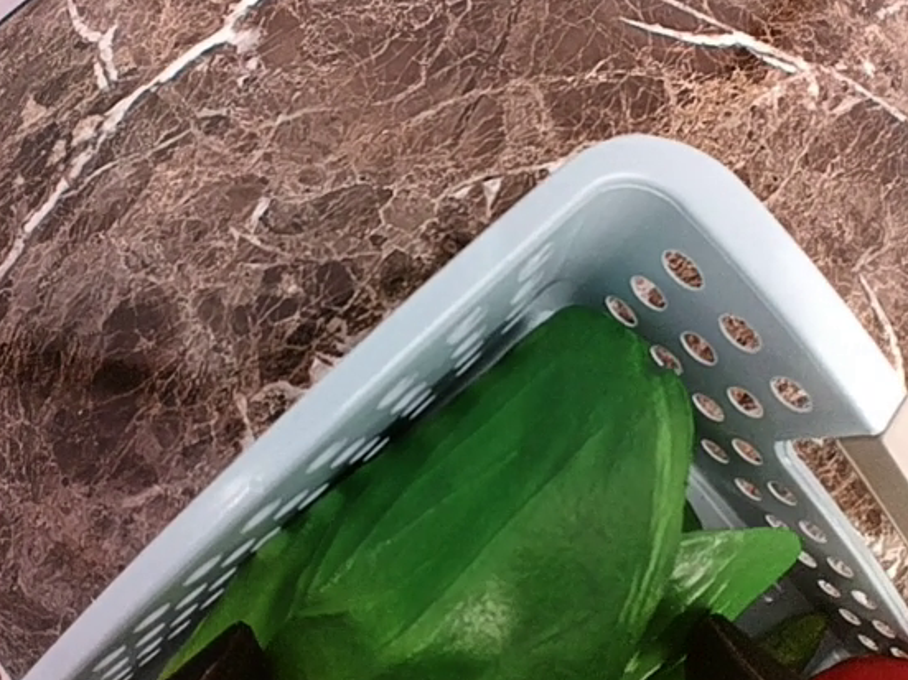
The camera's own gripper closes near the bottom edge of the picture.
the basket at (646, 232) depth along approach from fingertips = 2.4 centimeters.
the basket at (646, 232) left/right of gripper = Right.
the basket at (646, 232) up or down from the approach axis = Up.
